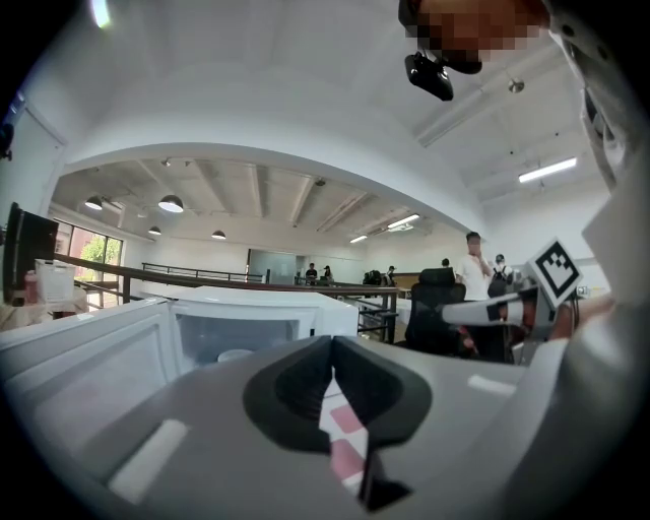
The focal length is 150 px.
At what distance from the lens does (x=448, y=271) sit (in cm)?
117.7

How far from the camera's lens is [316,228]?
243.56 inches

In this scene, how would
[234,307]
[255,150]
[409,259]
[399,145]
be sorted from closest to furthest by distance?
[234,307], [255,150], [399,145], [409,259]

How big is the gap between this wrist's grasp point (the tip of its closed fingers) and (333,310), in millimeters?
267

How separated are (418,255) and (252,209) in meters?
6.467

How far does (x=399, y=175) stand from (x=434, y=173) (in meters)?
1.054

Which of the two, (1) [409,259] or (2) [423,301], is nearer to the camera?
(2) [423,301]

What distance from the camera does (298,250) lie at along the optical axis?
5924 mm

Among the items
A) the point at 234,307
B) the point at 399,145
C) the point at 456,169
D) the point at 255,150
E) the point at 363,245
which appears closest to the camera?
the point at 234,307

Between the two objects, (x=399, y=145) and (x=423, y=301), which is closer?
(x=423, y=301)

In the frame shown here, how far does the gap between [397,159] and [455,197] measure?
5.410 feet

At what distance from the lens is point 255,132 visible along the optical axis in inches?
45.54

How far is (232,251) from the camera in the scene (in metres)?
5.161

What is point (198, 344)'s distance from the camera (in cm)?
39.8

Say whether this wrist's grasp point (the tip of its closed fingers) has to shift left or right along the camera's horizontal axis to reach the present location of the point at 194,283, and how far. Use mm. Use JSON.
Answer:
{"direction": "left", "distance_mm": 1037}

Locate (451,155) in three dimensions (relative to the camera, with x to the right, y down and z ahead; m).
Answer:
(2.574, -2.147, 2.288)

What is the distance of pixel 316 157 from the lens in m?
1.356

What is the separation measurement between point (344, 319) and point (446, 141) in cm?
364.5

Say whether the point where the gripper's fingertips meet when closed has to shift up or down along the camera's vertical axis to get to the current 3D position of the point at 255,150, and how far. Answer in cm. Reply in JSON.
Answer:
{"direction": "up", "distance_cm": 106.8}

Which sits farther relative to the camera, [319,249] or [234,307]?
[319,249]

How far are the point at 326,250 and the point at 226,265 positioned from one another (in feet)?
12.526

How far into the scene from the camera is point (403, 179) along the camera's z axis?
5.902ft

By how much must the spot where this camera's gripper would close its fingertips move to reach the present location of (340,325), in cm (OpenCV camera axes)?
(2.7, 11.3, 25.7)

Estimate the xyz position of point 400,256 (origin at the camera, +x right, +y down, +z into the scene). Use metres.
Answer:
(2.864, -0.114, 5.630)

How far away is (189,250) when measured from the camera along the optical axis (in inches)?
178.81

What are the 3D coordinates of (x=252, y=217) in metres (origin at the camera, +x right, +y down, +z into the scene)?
(-2.856, -1.594, 5.432)

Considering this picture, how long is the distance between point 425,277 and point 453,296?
1.091 feet
